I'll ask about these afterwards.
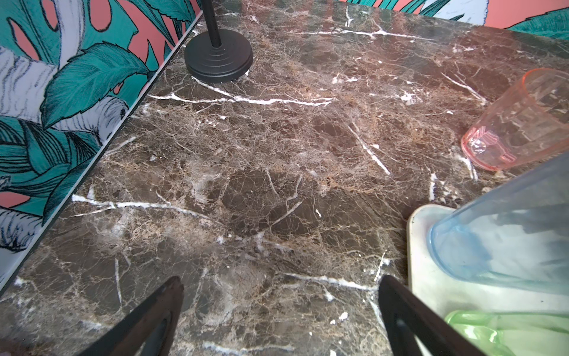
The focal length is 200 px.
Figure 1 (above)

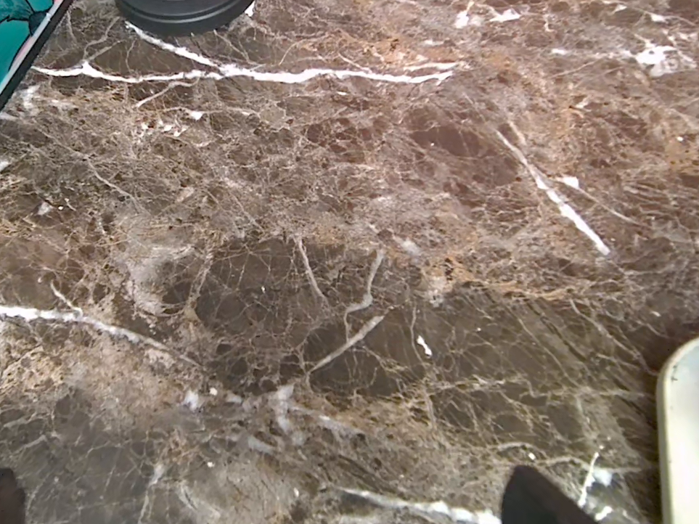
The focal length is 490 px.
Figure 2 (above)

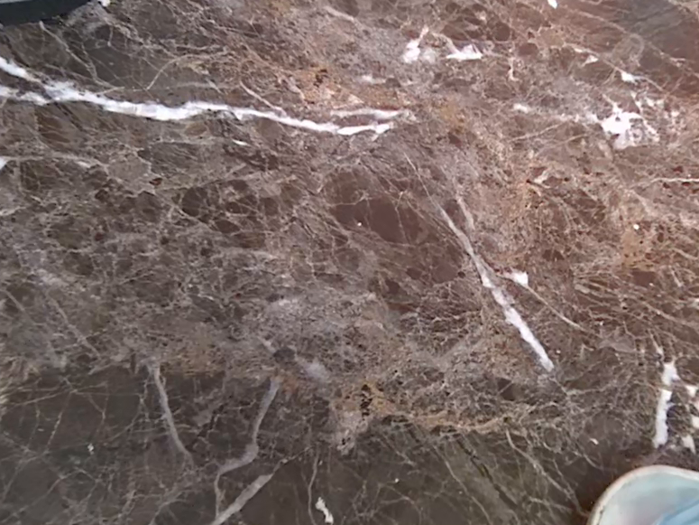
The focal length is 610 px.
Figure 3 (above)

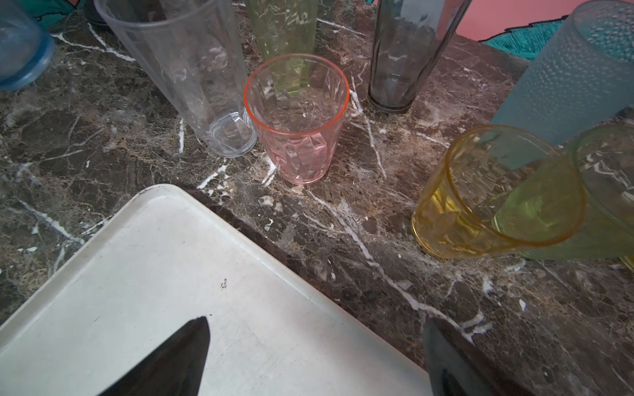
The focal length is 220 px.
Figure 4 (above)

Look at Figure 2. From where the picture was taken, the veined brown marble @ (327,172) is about 11in away.
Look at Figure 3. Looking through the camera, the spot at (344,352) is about 10in away.
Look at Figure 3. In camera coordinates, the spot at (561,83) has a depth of 13in.
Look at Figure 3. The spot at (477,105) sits 12in from the camera.
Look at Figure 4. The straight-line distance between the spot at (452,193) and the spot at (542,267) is 6in.
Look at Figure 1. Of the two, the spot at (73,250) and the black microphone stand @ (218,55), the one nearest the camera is the spot at (73,250).
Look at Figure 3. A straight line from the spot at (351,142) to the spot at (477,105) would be 3in long.
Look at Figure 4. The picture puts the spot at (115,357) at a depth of 7in.
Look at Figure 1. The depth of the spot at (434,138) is 11in.
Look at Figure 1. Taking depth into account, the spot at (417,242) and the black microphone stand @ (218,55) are 14in apart.
